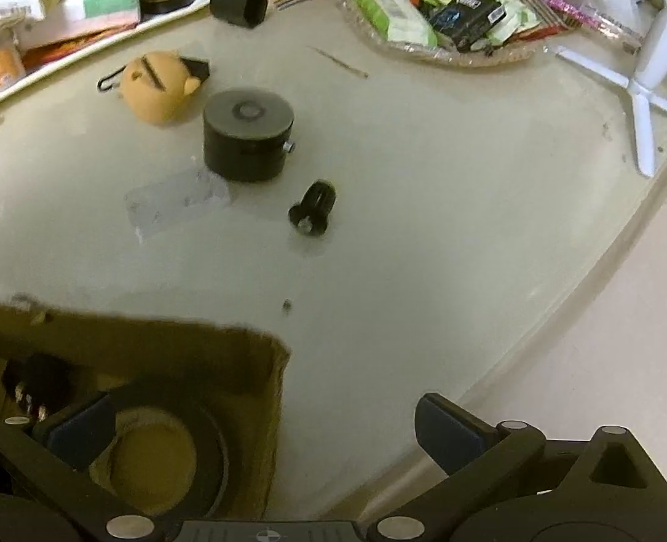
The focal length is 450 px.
camera depth of the black tape roll seen at (163, 449) - 20 centimetres
can see the cardboard box - Y
black plug in frame - Y
